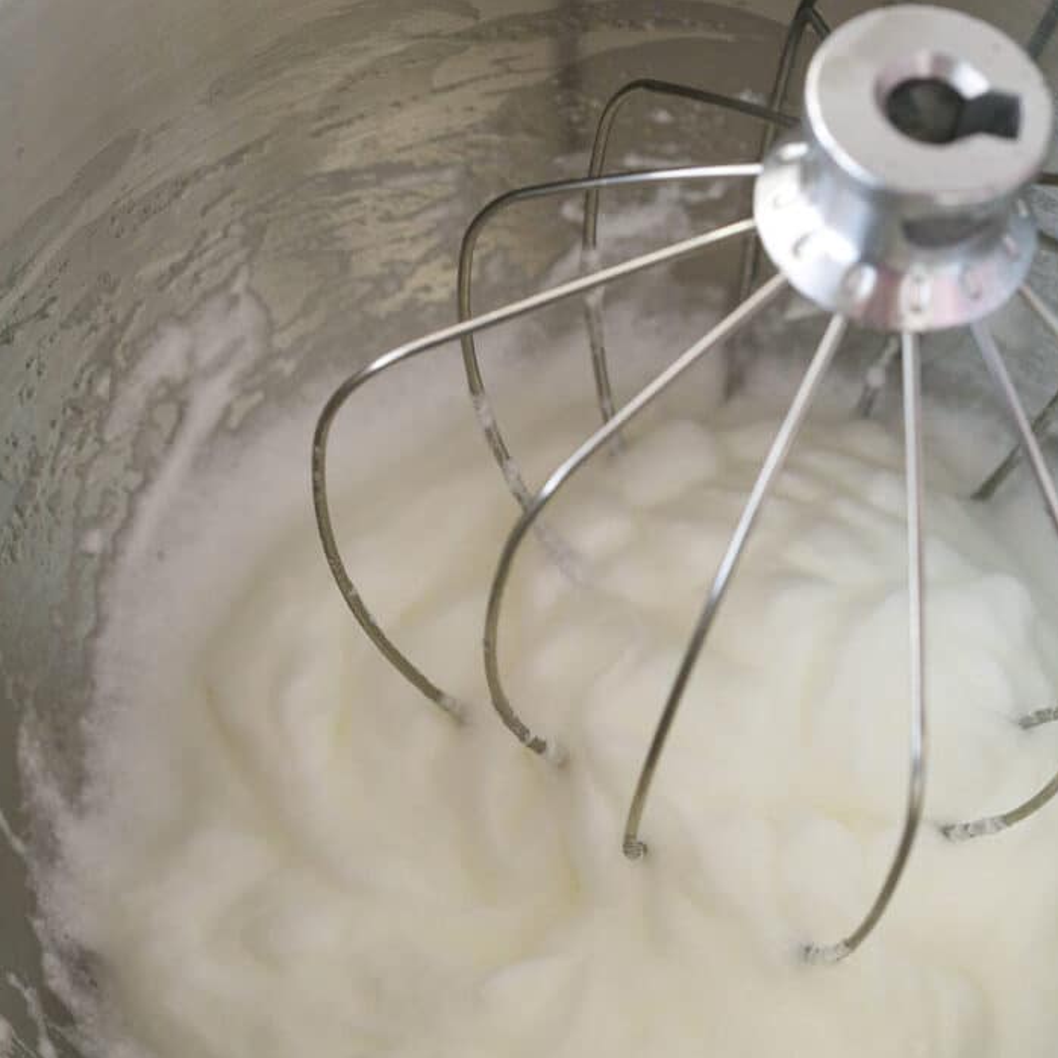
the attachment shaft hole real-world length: 1.8 cm
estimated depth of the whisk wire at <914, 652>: 36.6 cm
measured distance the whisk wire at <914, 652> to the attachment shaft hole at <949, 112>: 7.4 cm
